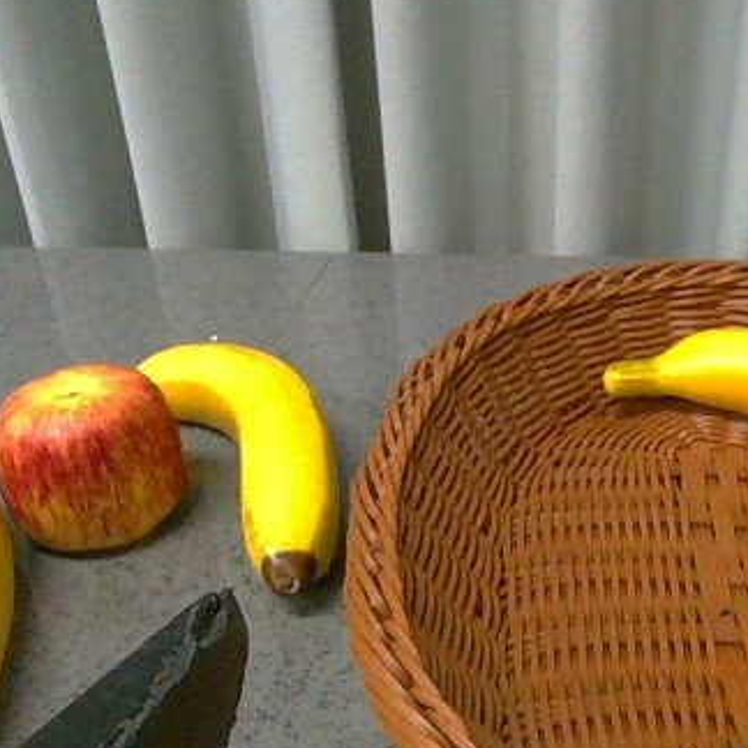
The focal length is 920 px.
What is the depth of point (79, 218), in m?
0.66
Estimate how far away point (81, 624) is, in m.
0.32
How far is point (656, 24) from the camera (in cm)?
59.0
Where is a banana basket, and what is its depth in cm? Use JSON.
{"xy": [612, 668], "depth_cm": 28.9}
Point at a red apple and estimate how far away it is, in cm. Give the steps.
Position in the image: (84, 439)
Edge pixels: (71, 368), (103, 548)
Span in the image = sqrt((103 - 71)^2 + (548 - 368)^2) = 183 px
Real span: about 7.0 cm
Depth = focal length * real span / span in the image = 920 * 7.0 / 183 = 35.2 cm
